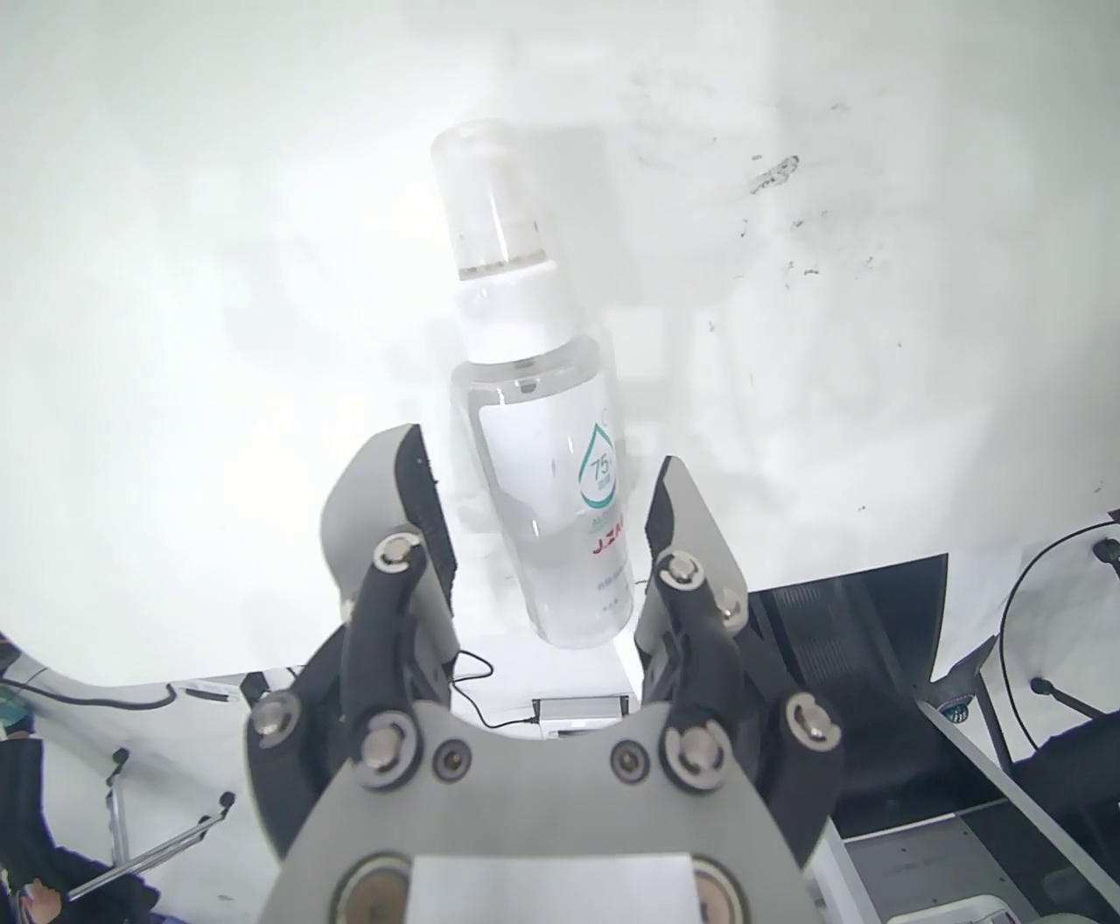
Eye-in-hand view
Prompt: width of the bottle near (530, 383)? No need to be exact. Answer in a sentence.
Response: From the image, the width of the bottle near (530, 383) is estimated at 4cm.

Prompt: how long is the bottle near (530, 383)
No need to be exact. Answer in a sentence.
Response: At full length, the bottle near (530, 383) measures close to 15cm.

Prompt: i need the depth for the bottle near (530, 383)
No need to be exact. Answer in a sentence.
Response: Looking through the camera, the bottle near (530, 383) is about 10cm away.

